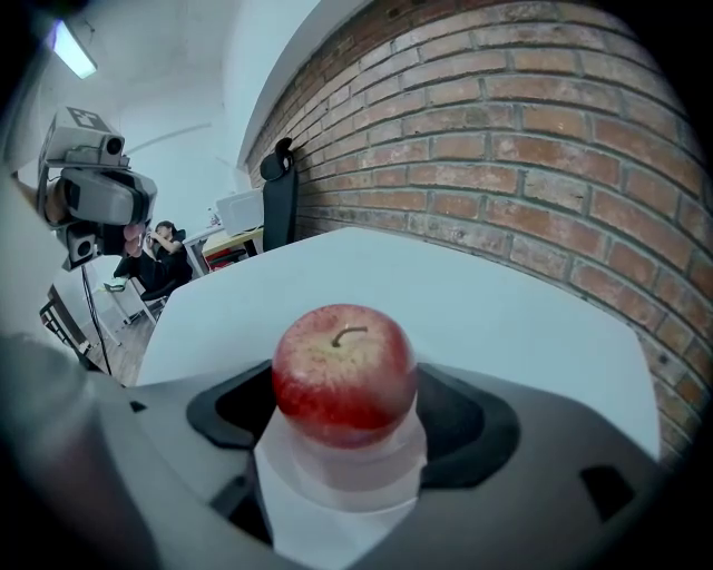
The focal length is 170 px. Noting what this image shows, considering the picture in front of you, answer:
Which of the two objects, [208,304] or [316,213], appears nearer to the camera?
[208,304]

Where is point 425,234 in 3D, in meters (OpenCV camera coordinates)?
(0.187, -0.124, 0.388)

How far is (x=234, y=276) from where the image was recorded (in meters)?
0.35

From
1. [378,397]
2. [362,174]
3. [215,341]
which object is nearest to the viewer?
[378,397]

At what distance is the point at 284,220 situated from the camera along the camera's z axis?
69.0 cm

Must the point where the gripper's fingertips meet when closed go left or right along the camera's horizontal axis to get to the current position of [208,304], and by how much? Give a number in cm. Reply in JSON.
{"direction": "left", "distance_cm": 26.0}

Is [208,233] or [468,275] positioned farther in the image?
[208,233]

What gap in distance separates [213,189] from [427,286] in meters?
2.58

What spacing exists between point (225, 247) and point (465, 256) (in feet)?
3.75

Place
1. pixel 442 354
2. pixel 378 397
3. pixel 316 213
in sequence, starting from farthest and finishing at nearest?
pixel 316 213 > pixel 442 354 > pixel 378 397

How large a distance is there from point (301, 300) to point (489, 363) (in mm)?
254

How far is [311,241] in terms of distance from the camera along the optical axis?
502 mm

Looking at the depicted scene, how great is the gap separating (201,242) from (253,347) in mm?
1899

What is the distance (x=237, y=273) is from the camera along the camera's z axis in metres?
0.36

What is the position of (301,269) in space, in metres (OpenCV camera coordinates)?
(-0.101, -0.030, 0.341)

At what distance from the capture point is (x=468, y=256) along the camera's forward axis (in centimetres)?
31.0

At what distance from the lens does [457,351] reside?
0.487ft

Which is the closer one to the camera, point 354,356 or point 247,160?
point 354,356

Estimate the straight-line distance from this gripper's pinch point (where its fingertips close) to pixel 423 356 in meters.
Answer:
0.09

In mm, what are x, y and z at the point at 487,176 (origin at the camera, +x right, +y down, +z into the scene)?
(253, -198, 225)

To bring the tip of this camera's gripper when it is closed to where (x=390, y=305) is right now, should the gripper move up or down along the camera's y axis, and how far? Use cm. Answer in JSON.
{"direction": "up", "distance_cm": 2.4}

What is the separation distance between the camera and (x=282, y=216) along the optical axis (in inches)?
27.94

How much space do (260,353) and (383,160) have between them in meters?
0.50

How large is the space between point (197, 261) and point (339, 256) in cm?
183.4

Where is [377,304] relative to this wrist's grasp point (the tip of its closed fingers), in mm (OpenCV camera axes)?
(45, -25, 122)

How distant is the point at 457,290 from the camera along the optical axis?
0.23m

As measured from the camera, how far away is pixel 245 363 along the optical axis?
163 millimetres
